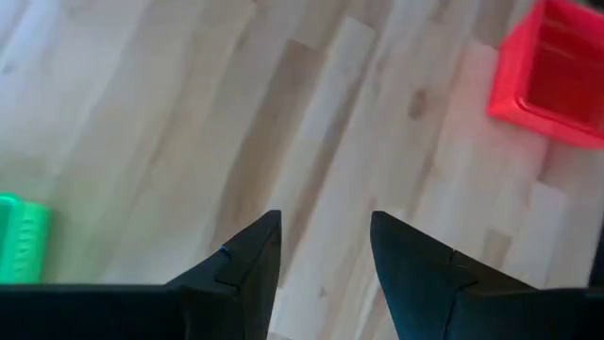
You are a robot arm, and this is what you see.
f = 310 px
What lateral and vertical jog brings the TCP onto the line toward the red basket @ 548,90, in cm? Just the number. Use signs: + is right and up. [26.2, 2.7]
Is the fingertip distance to the green basket @ 24,215 shorter than 10cm? Write 1 for yes and 0 for no. 0
Teleop check — nudging the hand 10cm forward, would it still be short of the red basket @ 548,90? Write 1 for yes and 0 for no. 1
